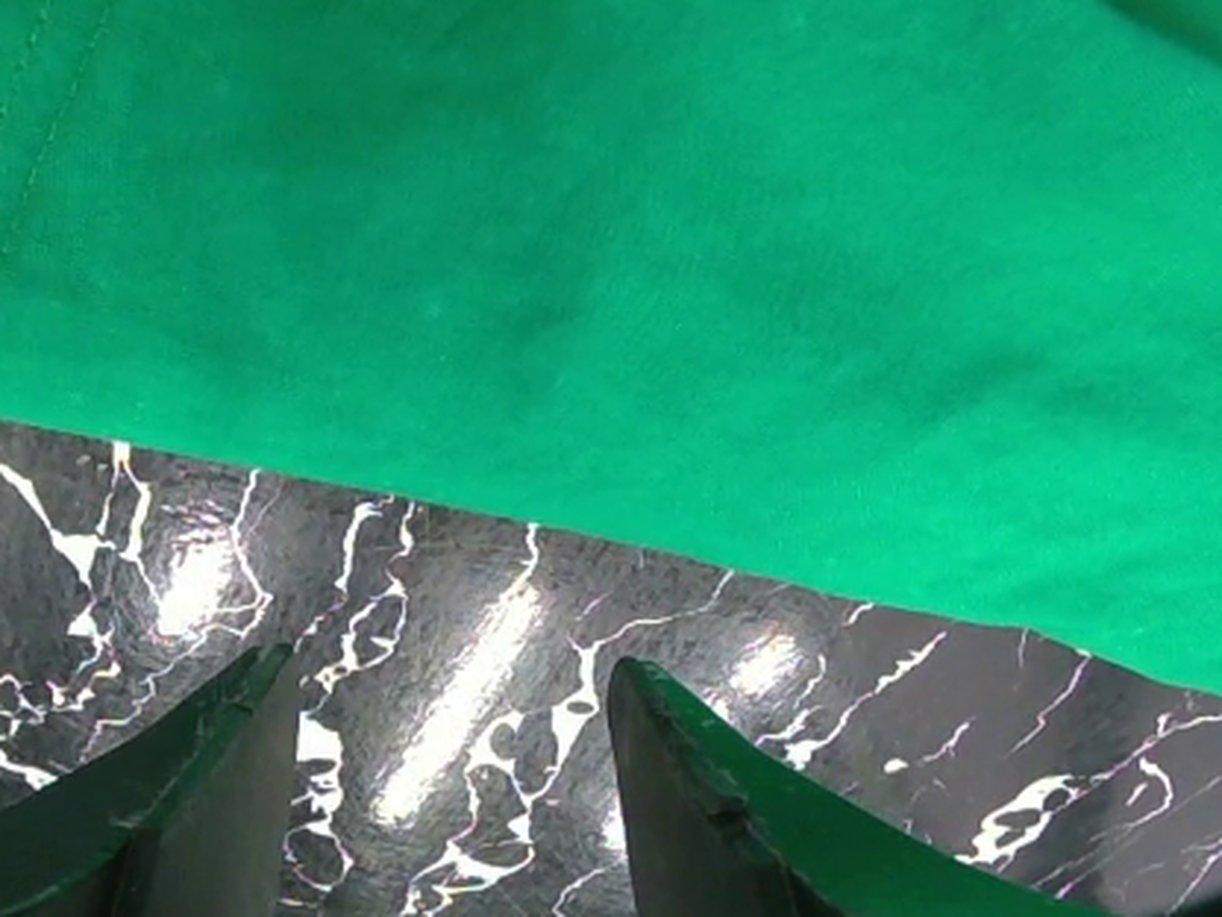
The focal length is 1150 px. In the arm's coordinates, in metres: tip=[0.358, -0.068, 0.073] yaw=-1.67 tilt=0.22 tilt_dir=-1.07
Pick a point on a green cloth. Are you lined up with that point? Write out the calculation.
Green cloth: pixel (879, 207)
Going straight down, the gripper lands at: (404, 457)
Gap right in the picture ≈ 0.068 m
Gap up in the picture ≈ 0.040 m
Picture right, in the arm's axes = (cos(yaw), sin(yaw)) = (cos(-1.67), sin(-1.67)) = (-0.099, -0.995)
Picture up, in the arm's axes = (-sin(yaw), cos(yaw)) = (0.995, -0.099)
Move = gap right × picture right + gap up × picture up = 0.068 × (-0.099, -0.995) + 0.040 × (0.995, -0.099) = (0.033, -0.072) m
Goal = tip + move = (0.358, -0.068) + (0.033, -0.072) = (0.391, -0.140) m
Distance to move = √(0.033² + (-0.072)²) = 0.079 m
Lined up (within 0.02 m)? 0.079 ≥ 0.02, so no
